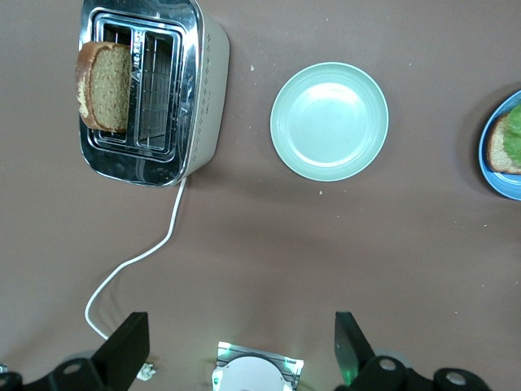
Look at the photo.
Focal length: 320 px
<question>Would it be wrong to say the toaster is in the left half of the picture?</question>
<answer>no</answer>
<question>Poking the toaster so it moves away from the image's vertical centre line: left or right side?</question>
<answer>right</answer>
